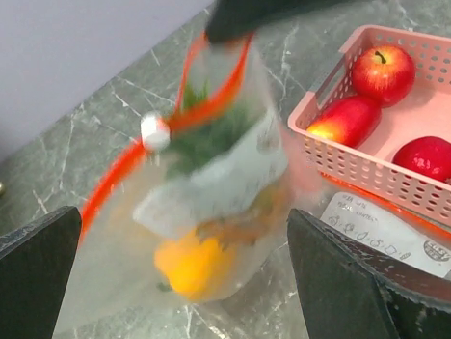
To grasp the white slider, the gripper must open about 1.5 cm.
The range from the camera to the orange strip located at (435, 230) is 41.3 cm.
